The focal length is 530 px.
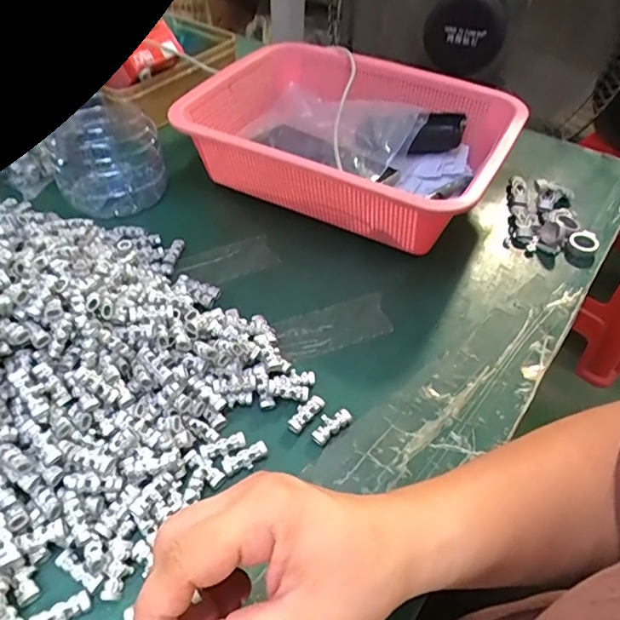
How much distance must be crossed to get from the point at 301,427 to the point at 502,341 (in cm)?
17.7

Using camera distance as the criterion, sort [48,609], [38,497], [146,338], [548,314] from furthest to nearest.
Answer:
[548,314] > [146,338] > [38,497] > [48,609]

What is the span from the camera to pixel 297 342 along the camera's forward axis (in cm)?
41.3

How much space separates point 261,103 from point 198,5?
4.475 ft

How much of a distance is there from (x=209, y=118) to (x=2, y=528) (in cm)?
39.5

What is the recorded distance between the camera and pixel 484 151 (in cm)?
50.4

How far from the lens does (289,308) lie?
441 millimetres

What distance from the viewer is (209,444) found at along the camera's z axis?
1.126 ft

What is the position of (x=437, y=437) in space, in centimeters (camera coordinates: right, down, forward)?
(8.7, 8.7, 35.8)

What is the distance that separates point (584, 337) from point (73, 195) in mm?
1148

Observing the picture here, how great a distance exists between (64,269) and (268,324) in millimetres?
157

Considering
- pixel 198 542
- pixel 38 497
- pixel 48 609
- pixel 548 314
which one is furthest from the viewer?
pixel 548 314

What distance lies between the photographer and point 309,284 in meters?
0.462

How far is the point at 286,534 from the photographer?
0.656ft

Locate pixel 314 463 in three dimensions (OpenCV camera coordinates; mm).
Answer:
(3, 101, 344)

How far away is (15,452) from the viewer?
31.3 centimetres

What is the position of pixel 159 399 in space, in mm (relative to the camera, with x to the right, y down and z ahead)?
(-99, 59, 347)

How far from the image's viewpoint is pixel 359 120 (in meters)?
0.538

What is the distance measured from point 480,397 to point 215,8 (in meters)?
2.096

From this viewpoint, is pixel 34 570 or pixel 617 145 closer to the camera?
pixel 34 570

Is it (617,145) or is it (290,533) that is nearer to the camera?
(290,533)

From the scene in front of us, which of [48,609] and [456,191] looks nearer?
[48,609]

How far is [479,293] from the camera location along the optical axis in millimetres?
455
